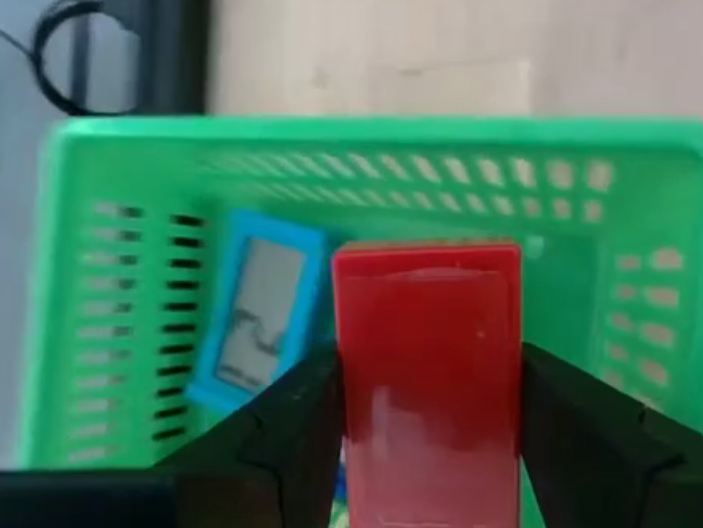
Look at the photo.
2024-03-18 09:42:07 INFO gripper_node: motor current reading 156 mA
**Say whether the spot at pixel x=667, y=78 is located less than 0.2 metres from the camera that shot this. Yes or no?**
yes

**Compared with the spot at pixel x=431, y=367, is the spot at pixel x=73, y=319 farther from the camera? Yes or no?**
yes

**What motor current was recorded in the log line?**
156 mA

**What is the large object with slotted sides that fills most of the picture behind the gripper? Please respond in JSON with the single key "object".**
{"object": "green plastic basket"}

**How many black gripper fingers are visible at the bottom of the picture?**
Two fingers

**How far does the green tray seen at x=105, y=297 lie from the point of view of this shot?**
Its depth is about 0.142 metres.

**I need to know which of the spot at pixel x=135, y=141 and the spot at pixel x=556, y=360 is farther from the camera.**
The spot at pixel x=135, y=141 is farther.

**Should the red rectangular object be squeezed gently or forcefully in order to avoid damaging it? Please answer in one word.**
Gently

